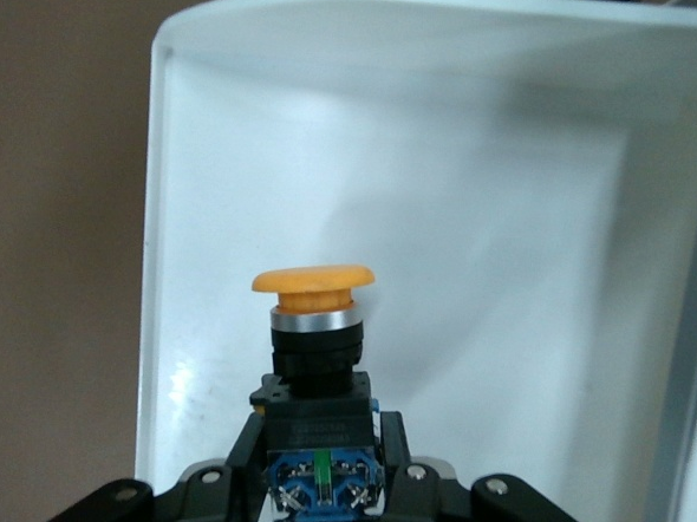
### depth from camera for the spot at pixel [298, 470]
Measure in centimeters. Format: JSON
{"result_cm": 14}

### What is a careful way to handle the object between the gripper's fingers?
Grip the body gently, without pressing the cap.

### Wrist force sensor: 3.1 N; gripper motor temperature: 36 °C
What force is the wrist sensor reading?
The wrist force sensor reads 3.1 N.

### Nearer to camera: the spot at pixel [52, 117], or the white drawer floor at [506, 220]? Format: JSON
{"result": "white drawer floor at [506, 220]"}

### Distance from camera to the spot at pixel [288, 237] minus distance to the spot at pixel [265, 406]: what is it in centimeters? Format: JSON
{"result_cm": 10}

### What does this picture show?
A black robotic gripper holds an orange-capped push button in front of a white, container-like surface.

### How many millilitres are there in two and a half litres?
There are 2,500 millilitres in two and a half litres.

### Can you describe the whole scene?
Two black gripper fingers reach in from the bottom, holding a push button with an orange mushroom-shaped cap, a silver collar, a black body and a blue base. Behind it is a smooth white container-like surface with a raised rim and soft shadows. A plain brown surface is visible on the left.

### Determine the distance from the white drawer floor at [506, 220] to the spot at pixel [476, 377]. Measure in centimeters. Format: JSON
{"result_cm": 9}

